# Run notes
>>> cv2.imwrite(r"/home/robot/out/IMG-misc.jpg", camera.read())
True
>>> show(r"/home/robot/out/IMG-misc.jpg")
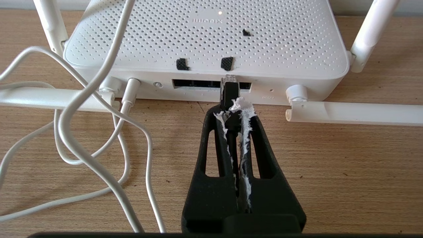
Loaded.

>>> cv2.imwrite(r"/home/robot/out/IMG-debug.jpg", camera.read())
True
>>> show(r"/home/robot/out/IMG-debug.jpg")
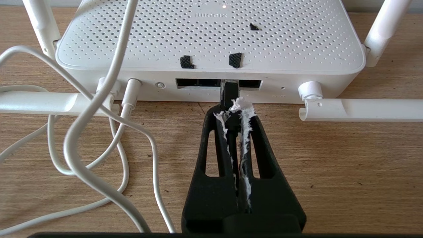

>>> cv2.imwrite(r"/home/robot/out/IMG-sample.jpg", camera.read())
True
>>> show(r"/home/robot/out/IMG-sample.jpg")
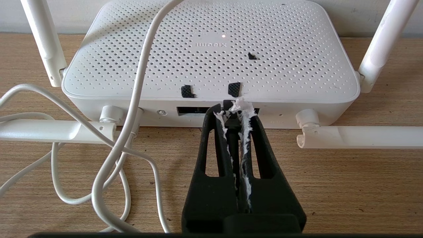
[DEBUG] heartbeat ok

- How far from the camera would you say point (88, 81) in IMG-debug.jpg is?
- Roughly 139 mm.
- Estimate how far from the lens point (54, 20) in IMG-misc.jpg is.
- Roughly 152 mm.
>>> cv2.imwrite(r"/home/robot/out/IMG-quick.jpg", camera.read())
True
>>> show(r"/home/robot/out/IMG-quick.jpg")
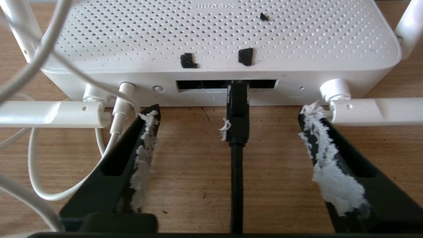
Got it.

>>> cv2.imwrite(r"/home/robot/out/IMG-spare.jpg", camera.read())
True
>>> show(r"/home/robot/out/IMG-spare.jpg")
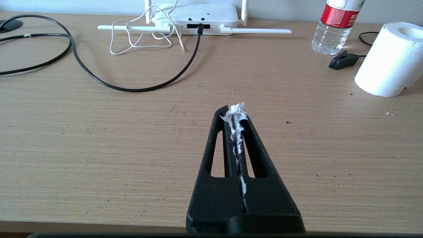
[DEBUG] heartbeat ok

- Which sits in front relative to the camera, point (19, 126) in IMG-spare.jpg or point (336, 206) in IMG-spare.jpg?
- Point (336, 206) in IMG-spare.jpg.
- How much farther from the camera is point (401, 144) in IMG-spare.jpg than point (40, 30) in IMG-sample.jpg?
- 181 mm.
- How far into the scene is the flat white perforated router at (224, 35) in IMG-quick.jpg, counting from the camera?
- Roughly 117 mm.
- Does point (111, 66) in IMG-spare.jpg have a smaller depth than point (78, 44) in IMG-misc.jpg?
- No.
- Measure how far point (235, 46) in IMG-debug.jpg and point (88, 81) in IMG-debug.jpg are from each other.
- Roughly 98 mm.
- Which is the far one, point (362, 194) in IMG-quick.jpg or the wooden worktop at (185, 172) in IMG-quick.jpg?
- The wooden worktop at (185, 172) in IMG-quick.jpg.
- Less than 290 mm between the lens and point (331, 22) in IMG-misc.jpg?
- Yes.
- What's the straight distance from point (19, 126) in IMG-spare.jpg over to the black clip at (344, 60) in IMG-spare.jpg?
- Roughly 583 mm.
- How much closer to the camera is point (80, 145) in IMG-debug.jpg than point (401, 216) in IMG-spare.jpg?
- 99 mm.
